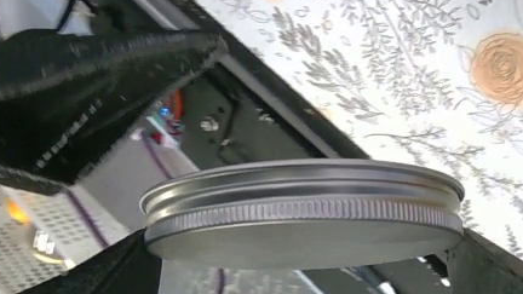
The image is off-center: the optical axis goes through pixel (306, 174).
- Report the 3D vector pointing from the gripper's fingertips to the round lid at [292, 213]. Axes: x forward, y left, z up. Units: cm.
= (-4.0, 0.2, 1.0)
